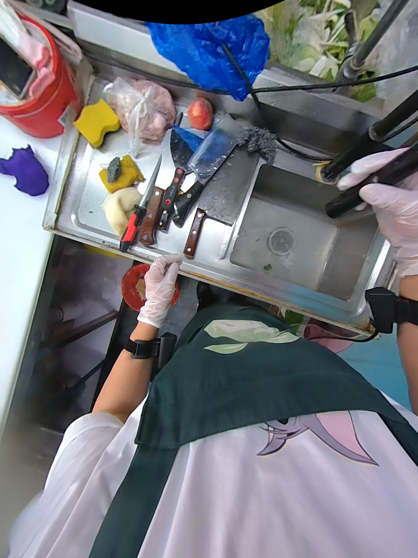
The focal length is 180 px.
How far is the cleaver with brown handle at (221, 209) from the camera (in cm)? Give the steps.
Edges: (240, 146), (192, 259)
Actual span ≈ 35.6 cm
Apparent span = √((240 − 192)² + (259 − 146)²) = 123 px
Depth = focal length × actual span ÷ apparent span = 180 × 35.6 ÷ 123 = 52.1 cm
